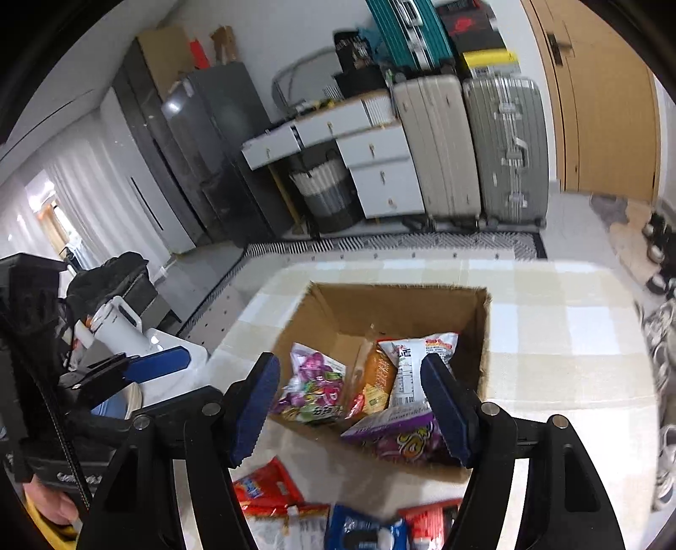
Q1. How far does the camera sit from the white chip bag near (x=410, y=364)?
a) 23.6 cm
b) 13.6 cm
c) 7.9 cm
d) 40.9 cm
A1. a

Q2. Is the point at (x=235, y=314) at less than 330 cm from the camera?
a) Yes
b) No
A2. a

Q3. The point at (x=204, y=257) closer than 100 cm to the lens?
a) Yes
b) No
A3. b

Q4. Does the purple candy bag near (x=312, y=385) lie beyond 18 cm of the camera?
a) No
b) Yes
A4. b

